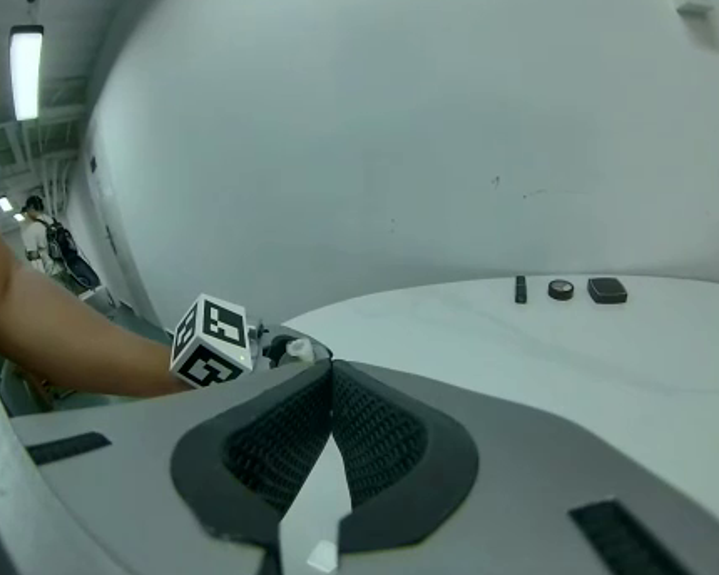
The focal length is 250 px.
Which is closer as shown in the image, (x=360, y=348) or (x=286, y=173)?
(x=360, y=348)

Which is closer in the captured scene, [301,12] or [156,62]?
[301,12]

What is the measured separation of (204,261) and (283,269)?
0.521 meters

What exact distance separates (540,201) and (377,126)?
383mm

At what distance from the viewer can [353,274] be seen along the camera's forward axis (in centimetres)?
71.4

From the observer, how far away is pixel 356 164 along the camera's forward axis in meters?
0.554

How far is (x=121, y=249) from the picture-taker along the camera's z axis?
5.780 ft

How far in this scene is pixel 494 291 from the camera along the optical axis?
49.3cm

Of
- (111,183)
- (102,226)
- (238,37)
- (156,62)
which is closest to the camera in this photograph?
(238,37)

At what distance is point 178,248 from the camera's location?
3.747ft

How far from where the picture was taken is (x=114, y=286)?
8.224ft

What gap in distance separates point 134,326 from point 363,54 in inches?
124.10

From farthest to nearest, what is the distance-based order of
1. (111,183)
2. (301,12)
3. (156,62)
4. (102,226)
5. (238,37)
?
(102,226), (111,183), (156,62), (238,37), (301,12)

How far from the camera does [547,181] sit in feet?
1.340

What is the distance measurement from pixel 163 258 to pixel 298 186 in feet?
4.048

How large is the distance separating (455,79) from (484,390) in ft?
1.769

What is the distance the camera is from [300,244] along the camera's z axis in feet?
2.453

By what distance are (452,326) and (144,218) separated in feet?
5.808

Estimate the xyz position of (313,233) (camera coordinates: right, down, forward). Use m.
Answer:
(-0.132, -0.155, 0.704)

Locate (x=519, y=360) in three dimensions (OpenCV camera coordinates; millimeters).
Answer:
(226, 109, 334)

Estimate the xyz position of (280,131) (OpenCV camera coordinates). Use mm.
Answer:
(-217, -427, 588)

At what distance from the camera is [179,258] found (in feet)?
3.872
